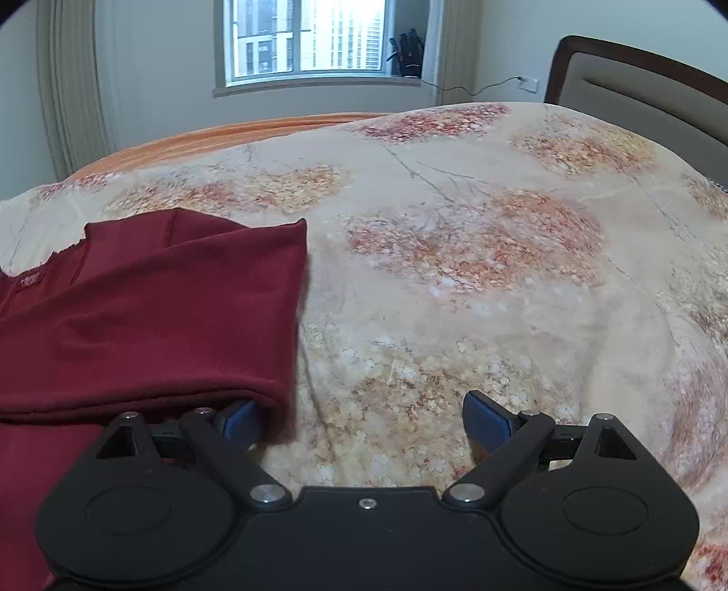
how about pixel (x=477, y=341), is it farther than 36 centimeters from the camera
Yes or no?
No
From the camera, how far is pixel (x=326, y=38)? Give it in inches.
It's 87.1 inches away.
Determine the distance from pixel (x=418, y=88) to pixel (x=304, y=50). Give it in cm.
It comes to 105.3 centimeters.
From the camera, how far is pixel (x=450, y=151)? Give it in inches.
Its depth is about 16.5 inches.
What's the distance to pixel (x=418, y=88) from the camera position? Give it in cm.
The camera is 217.0 centimeters from pixel (x=418, y=88).
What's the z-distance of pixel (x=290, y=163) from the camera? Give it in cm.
That's 41.4 centimeters.
